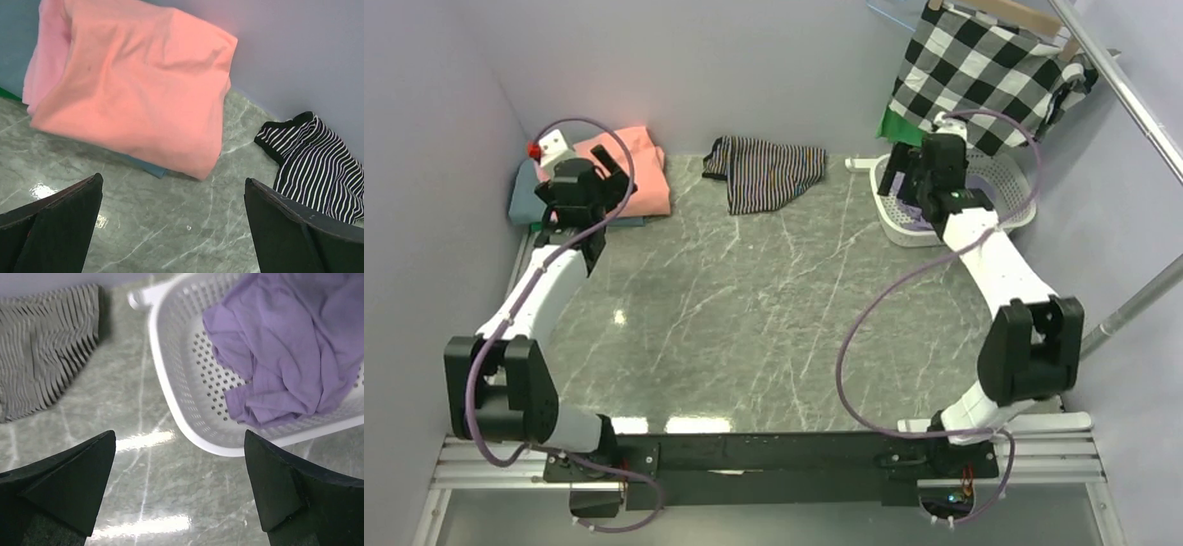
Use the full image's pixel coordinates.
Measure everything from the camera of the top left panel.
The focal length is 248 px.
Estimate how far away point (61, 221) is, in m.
0.101
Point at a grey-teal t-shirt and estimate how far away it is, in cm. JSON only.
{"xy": [4, 44], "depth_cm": 29.2}
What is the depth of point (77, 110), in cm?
27.4
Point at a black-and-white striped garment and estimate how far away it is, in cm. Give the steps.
Position in the image: (325, 170)
Endpoints: (268, 121), (360, 220)
Apparent span = sqrt((360 - 268)^2 + (220 - 121)^2) = 135 px
True span ≈ 25.7 cm
Depth = focal length * true span / apparent span = 248 * 25.7 / 135 = 47.2 cm
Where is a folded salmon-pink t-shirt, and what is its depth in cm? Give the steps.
Position in the image: (139, 82)
Endpoints: (32, 58), (223, 102)
Apparent span = sqrt((223 - 32)^2 + (102 - 58)^2) = 196 px
True span ≈ 26.1 cm
Depth = focal length * true span / apparent span = 248 * 26.1 / 196 = 33.0 cm
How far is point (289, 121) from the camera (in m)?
0.430
